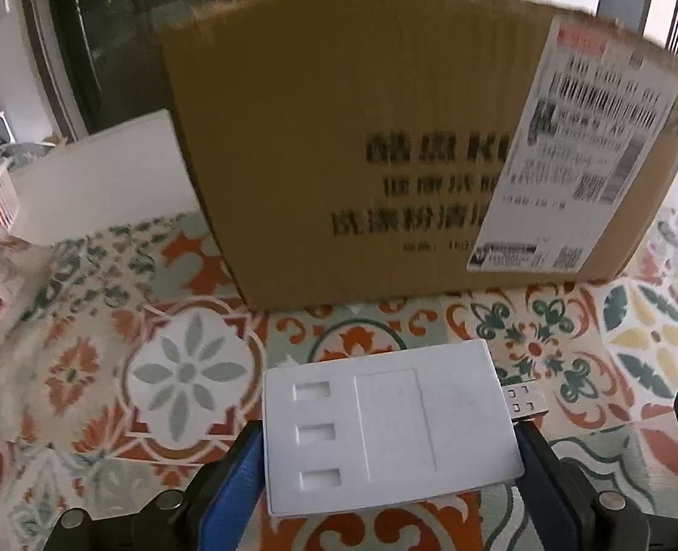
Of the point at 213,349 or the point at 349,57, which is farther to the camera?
the point at 213,349

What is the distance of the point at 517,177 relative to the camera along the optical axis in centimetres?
14.1

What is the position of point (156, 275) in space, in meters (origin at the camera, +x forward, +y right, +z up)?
(0.239, -0.127, 0.004)

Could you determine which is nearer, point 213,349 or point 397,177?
point 397,177

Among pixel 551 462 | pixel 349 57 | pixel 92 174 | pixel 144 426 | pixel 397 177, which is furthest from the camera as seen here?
pixel 92 174

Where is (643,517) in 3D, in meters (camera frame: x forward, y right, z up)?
(0.047, 0.065, -0.050)

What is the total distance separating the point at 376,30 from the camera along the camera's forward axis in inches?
3.91

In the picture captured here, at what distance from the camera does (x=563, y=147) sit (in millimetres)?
128

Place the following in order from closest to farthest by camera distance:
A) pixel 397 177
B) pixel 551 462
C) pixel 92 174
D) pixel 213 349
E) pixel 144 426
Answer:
1. pixel 551 462
2. pixel 397 177
3. pixel 144 426
4. pixel 213 349
5. pixel 92 174

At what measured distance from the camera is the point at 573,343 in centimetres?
17.2

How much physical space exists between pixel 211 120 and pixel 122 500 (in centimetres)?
17.4

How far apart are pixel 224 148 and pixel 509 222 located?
0.416 feet

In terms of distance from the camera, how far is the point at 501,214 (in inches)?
6.17

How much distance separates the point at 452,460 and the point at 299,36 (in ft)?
0.442

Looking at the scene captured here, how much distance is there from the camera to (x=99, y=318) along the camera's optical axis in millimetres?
219

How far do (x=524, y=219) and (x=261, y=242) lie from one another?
121mm

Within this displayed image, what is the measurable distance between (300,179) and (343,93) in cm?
3.8

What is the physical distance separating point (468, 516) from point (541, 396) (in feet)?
0.227

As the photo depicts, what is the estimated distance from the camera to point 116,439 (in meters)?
0.161

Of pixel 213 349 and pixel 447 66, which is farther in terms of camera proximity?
pixel 213 349

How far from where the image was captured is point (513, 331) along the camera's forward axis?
7.15 inches

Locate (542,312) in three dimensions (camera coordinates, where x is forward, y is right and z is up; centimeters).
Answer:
(18.8, 11.4, -1.9)

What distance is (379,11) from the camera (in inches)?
3.71
